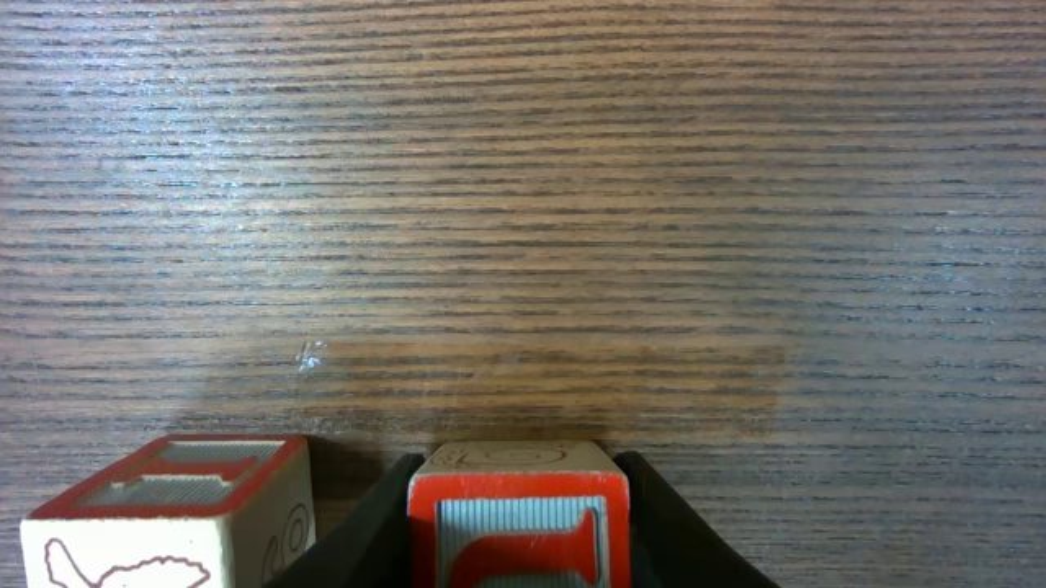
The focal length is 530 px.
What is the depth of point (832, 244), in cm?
9.7
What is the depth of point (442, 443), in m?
0.10
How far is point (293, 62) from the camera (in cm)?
9.3
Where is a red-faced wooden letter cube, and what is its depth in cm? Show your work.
Pixel: (518, 492)
Edge pixels: (407, 515), (630, 515)
Size in pixels = 630 − 407 = 223 px
Actual size ≈ 3.0 cm
Distance from the camera = focal length × actual size / size in pixels = 530 × 3.0 / 223 = 7.1 cm
